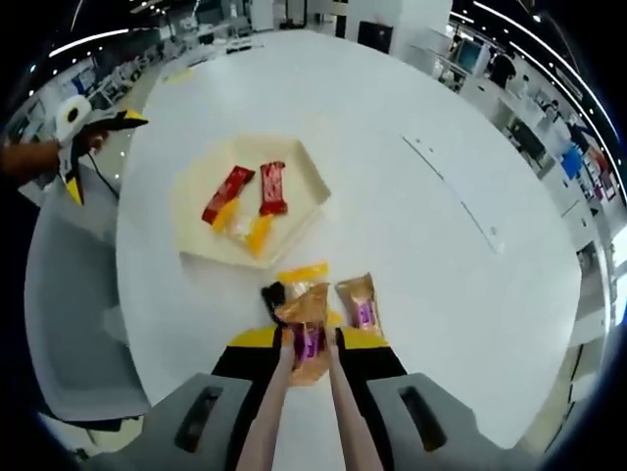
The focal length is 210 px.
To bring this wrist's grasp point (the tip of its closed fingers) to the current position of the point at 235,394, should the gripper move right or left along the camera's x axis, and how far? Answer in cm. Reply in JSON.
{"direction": "left", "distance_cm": 3.6}

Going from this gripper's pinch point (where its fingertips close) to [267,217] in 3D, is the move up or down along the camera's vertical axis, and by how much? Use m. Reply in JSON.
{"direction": "up", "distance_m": 0.079}

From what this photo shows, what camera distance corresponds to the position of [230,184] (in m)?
0.265

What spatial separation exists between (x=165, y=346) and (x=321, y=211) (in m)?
0.273

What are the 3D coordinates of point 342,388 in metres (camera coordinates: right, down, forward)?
(0.012, 0.056, 0.062)

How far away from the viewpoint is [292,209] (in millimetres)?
266

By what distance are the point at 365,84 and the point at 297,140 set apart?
407 mm

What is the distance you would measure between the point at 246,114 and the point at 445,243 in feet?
1.484

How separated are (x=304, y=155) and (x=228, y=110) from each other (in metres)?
0.277

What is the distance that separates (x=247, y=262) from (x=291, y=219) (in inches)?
3.03

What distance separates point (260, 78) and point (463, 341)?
780 millimetres

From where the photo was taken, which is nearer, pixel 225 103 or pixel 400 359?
pixel 400 359

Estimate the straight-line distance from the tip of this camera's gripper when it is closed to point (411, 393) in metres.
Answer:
0.082

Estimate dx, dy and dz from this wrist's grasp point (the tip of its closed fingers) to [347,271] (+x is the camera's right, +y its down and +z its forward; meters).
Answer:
(0.031, -0.016, 0.110)

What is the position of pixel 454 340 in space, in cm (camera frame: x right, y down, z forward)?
(18.5, 13.3, 19.8)

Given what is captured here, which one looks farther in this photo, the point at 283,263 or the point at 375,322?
the point at 283,263

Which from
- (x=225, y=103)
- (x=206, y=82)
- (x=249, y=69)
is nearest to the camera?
(x=225, y=103)

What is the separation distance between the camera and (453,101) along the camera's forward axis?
52.5cm

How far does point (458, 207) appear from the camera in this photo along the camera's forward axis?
29.0 cm

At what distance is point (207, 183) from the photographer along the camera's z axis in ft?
0.920

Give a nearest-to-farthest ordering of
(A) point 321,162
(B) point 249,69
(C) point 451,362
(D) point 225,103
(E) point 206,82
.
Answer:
(C) point 451,362, (A) point 321,162, (D) point 225,103, (E) point 206,82, (B) point 249,69

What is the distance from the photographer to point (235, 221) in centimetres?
23.5

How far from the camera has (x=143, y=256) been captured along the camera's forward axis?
0.763 feet

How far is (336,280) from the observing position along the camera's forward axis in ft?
0.765

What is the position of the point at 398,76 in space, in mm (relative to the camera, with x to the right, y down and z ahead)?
(332, -616, 565)

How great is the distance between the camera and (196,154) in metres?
0.321

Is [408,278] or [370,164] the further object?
[370,164]
